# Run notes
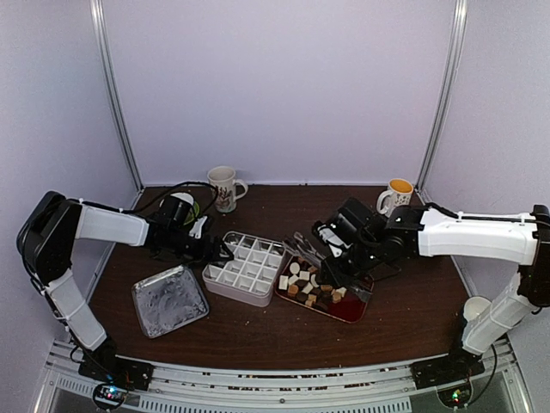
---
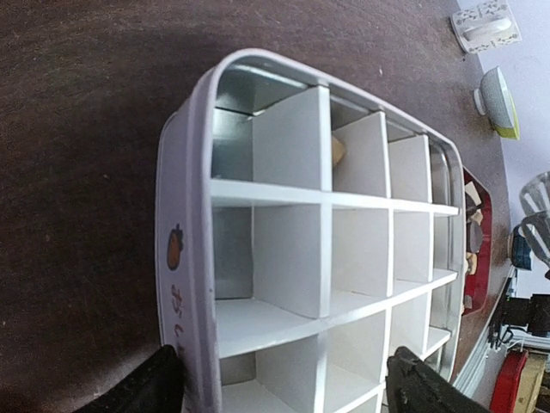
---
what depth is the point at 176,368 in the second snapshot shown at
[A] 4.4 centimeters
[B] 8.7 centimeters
[B] 8.7 centimeters

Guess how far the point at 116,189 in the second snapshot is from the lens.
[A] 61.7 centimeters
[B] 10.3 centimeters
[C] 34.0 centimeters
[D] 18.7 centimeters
[B] 10.3 centimeters

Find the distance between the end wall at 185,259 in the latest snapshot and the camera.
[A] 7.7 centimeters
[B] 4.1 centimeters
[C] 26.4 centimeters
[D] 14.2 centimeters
[A] 7.7 centimeters

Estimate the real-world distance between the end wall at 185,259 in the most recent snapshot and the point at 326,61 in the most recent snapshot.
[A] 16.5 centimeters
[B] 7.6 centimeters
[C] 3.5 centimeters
[A] 16.5 centimeters

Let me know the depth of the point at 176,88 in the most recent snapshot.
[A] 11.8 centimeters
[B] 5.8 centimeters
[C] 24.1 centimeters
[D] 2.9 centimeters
[A] 11.8 centimeters

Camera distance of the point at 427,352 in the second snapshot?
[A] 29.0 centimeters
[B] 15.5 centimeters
[B] 15.5 centimeters

